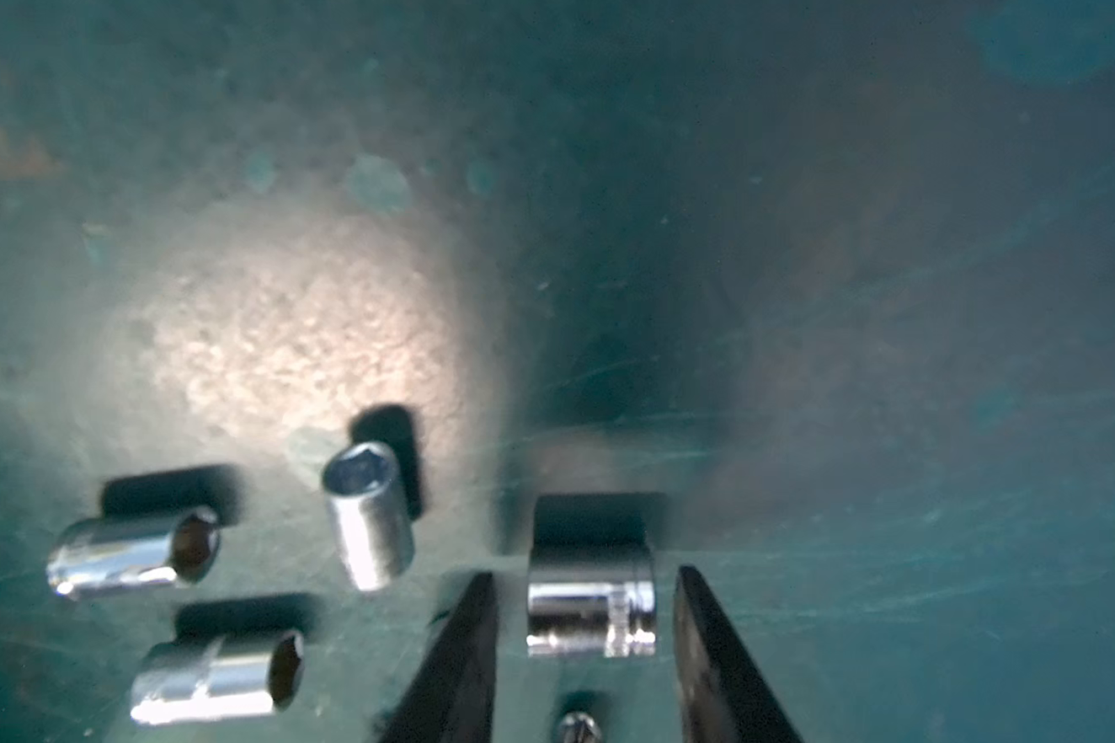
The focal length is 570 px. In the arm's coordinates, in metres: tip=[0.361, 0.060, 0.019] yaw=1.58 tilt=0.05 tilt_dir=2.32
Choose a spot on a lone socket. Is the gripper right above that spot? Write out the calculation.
Lone socket: at (592, 607)
Spot straight below the gripper: (599, 632)
Gap right in the image ≈ -0.001 m
Gap up in the image ≈ 0.007 m
Image right, in the arm's axes = (cos(yaw), sin(yaw)) = (cos(1.58), sin(1.58)) = (-0.009, 1.000)
Image up, in the arm's axes = (-sin(yaw), cos(yaw)) = (-1.000, -0.009)
Move = gap right × image right + gap up × image up = -0.001 × (-0.009, 1.000) + 0.007 × (-1.000, -0.009) = (-0.007, -0.001) m
Target = tip + move = (0.361, 0.060) + (-0.007, -0.001) = (0.354, 0.059) m
Distance to move = √((-0.007)² + (-0.001)²) = 0.007 m
Lined up (within 0.02 m)? 0.007 < 0.02, so yes
